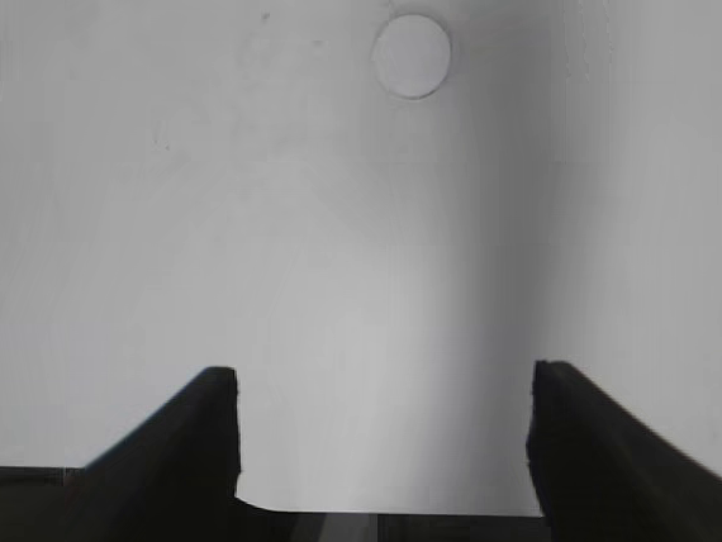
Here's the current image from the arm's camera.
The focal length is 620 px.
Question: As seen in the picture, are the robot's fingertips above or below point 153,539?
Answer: Above

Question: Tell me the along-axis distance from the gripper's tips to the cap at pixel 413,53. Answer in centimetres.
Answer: 23.5 centimeters

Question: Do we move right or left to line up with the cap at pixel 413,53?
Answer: Right

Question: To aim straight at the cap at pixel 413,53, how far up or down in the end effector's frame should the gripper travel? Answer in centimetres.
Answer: Up by 4.7 centimeters

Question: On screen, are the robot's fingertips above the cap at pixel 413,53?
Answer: No

